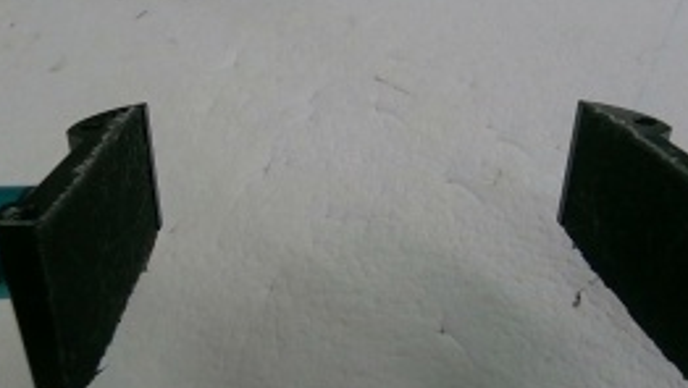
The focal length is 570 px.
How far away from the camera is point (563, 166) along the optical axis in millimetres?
144

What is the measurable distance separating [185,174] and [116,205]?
0.181 feet

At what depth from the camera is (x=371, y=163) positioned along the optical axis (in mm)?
145

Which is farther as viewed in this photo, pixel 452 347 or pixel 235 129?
pixel 235 129

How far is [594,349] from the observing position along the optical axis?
11.7 cm

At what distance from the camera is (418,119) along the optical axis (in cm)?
15.4

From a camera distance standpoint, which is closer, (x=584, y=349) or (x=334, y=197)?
(x=584, y=349)

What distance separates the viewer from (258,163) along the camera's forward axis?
14.5 cm

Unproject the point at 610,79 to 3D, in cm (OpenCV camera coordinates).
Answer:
(7.4, -3.2, 16.1)

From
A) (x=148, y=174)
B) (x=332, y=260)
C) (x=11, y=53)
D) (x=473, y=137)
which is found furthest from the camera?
(x=11, y=53)

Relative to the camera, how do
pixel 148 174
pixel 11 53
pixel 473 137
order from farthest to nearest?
1. pixel 11 53
2. pixel 473 137
3. pixel 148 174

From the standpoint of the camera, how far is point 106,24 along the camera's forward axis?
0.589 ft

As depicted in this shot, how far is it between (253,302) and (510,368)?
54mm

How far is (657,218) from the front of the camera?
0.083 metres

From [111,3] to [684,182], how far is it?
0.176 m

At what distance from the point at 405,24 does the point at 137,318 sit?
0.380 ft

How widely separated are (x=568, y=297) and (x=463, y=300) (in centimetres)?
2.2

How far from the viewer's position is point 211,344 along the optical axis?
0.387ft

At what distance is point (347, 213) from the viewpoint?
5.37 inches

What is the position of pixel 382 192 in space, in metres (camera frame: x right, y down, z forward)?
(0.009, 0.000, 0.140)

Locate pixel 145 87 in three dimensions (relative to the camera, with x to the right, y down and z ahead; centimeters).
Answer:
(-5.8, -3.1, 16.3)

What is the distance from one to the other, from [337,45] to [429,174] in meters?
0.054

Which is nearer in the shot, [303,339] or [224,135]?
[303,339]
